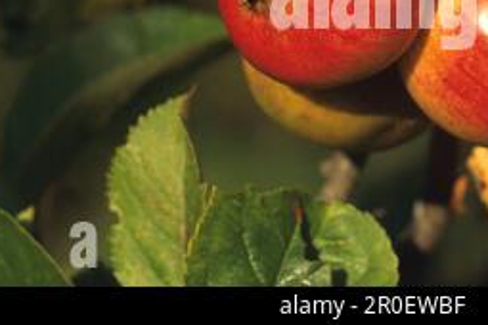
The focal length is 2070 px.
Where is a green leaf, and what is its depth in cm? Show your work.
Pixel: (98, 85)
Edges: (2, 155), (203, 14)
Size in the image = sqrt((203 - 2)^2 + (155 - 14)^2) = 246 px
Actual size ≈ 8.0 cm
Depth = focal length * actual size / size in the image = 2070 * 8.0 / 246 = 67.3 cm
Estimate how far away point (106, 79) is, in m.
0.68
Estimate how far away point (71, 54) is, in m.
0.69
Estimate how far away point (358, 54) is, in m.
0.54
